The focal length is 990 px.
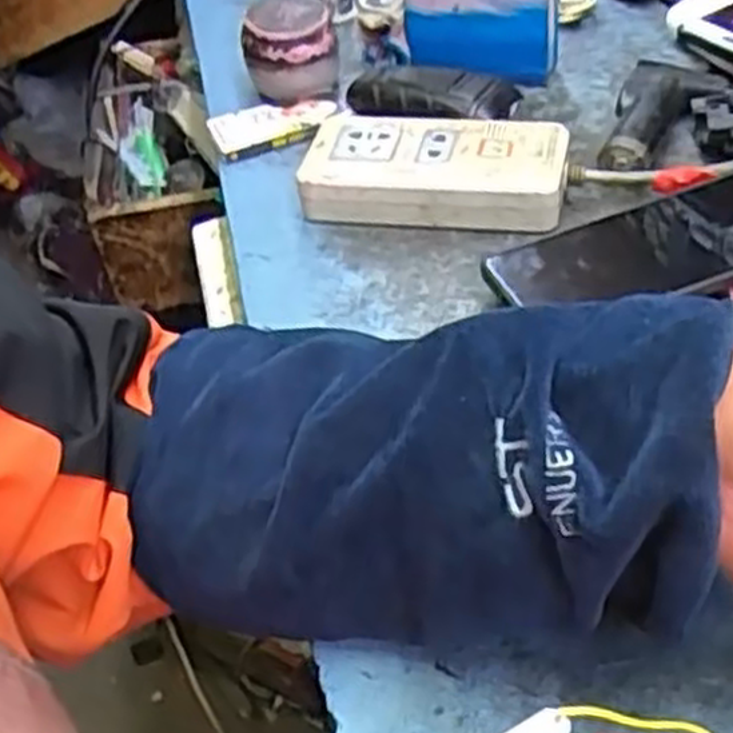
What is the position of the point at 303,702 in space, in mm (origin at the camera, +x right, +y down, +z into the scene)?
(-78, 424, 1234)

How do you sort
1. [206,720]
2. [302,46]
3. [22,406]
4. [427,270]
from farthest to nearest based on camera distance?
1. [206,720]
2. [302,46]
3. [427,270]
4. [22,406]

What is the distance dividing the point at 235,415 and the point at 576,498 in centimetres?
13.3

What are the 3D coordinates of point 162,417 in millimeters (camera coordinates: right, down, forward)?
(-74, 19, 369)

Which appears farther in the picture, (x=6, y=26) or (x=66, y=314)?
(x=6, y=26)

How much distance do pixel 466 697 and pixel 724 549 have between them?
11.8 cm

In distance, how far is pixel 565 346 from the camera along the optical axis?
0.301 meters

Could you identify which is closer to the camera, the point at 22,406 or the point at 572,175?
the point at 22,406

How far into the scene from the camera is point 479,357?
0.315m

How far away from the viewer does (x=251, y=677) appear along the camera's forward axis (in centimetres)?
126.4

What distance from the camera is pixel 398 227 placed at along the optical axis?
0.572 m

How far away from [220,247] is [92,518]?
12.39 inches

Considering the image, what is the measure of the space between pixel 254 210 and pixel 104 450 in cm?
28.4

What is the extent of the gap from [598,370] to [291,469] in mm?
107

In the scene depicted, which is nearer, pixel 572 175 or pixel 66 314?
pixel 66 314

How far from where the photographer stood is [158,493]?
35.5cm

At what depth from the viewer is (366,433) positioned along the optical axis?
0.324 meters

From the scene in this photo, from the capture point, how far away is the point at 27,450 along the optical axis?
333mm

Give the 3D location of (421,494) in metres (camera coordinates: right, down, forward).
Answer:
(0.018, 0.041, 0.311)

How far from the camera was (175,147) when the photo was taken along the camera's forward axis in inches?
34.12

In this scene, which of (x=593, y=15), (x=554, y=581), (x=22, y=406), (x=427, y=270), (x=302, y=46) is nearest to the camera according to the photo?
(x=554, y=581)

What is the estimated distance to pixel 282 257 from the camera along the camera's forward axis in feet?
1.880

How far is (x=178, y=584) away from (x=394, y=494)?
0.325ft
